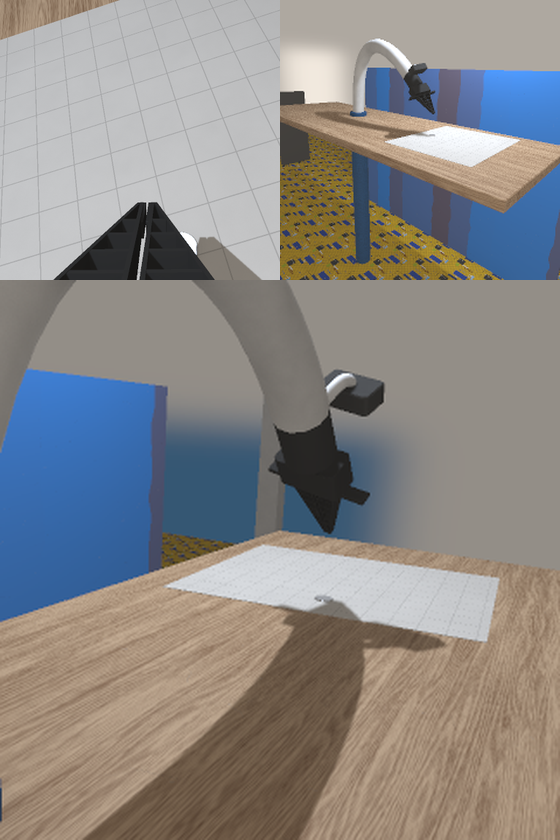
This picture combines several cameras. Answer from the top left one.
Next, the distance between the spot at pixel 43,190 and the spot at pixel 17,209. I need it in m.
0.024m
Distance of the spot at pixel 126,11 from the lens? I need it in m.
0.359m
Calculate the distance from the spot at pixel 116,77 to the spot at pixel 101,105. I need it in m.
0.033m
